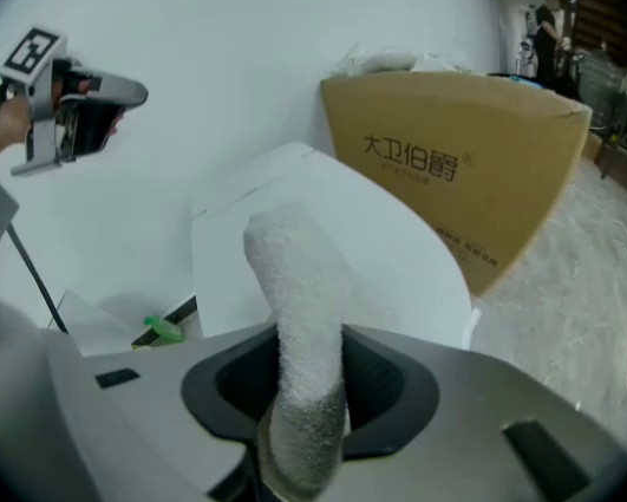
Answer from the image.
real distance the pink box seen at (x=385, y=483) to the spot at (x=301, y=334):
pink box not found
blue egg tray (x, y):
not in frame
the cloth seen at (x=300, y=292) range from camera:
4.2 inches
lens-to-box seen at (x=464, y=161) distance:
12.6 inches
